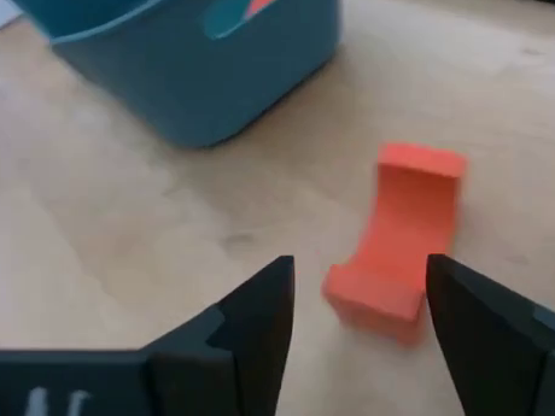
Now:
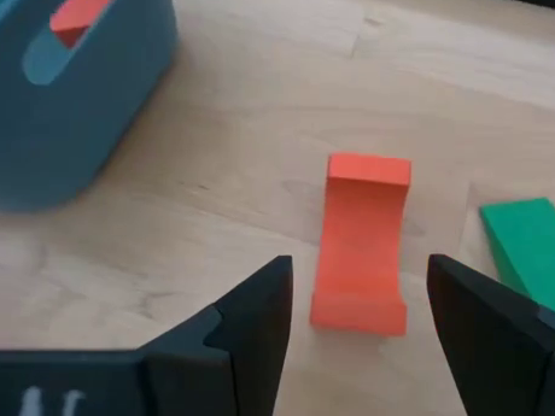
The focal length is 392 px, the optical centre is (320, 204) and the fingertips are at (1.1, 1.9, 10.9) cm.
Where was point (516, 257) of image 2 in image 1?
out of view
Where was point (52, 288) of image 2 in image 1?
[174, 211]
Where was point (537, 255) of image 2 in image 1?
out of view
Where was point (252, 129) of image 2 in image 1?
[376, 125]
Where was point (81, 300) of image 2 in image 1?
[189, 226]
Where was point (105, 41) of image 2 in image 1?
[278, 19]
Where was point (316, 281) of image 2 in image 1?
[354, 257]
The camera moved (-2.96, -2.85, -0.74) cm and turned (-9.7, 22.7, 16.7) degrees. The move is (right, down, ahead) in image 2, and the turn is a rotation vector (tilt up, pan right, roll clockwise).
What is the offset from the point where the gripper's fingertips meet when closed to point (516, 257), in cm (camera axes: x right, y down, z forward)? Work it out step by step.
Same point in image 1: out of view, so can't triangulate
Estimated depth: about 14.1 cm
Right of the camera = (x - centre x) * depth / focal length = (516 - 320) * 14.1 / 392 = 7.0 cm
Down from the camera = (y - centre y) * depth / focal length = (257 - 204) * 14.1 / 392 = 1.9 cm
Offset = (right, down, depth) - fingertips = (7.0, 1.9, 14.1) - (1.1, 1.9, 10.9) = (5.9, 0.0, 3.2) cm
Would closing now pinch that exact spot? no
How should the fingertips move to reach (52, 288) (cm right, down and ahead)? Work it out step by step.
Same point in image 1: (174, 211)
Lens distortion: small
Corrected for the turn = (174, 211) rotated by (9.7, -22.7, -16.7) degrees = (-45, 218)
Disparity in x = -45 - 52 = -97 px
Pixels from centre = -45 - 320 = -365 px
Depth = (focal length * move right - pixels from centre * move ahead) / disparity = (392 * (-2.96) - (-365) * (-0.74)) / (-97) = (-1160.32 - 270.1) / (-97) = -1430.42 / (-97) = 14.7 cm
Right of the camera: about -10.2 cm
Down from the camera: about 3.2 cm
Offset = (right, down, depth) - fingertips = (-10.2, 3.2, 14.7) - (1.1, 1.9, 10.9) = (-11.3, 1.3, 3.8) cm
Would closing now pinch that exact spot? no
